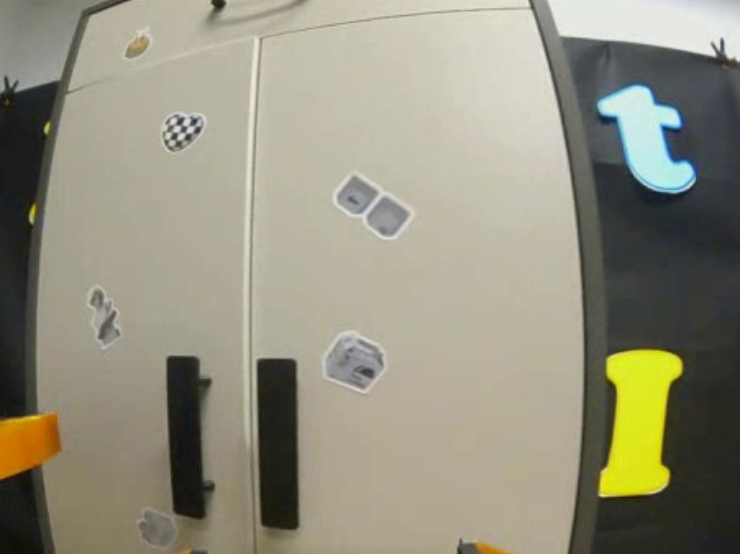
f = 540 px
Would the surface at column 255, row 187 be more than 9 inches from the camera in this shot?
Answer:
yes
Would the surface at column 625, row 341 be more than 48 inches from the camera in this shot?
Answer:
no
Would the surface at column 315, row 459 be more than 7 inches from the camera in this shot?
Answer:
yes
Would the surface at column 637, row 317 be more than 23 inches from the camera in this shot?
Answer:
yes
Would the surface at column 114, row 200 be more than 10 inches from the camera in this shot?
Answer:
yes
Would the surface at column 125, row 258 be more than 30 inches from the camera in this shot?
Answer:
no
